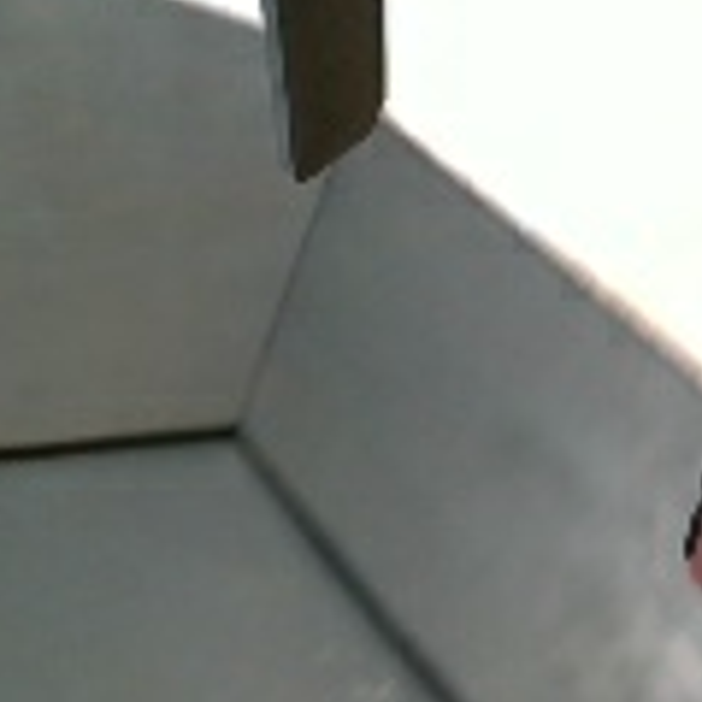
farther item, the point at <498, 197> vs the point at <32, 586> - The point at <498, 197>.
the point at <699, 616> observed depth - 0.45 m.
proximity winner the point at <681, 398> vs the point at <274, 392> - The point at <681, 398>.
the point at <162, 120>/the point at <669, 445> farther from lens - The point at <162, 120>.
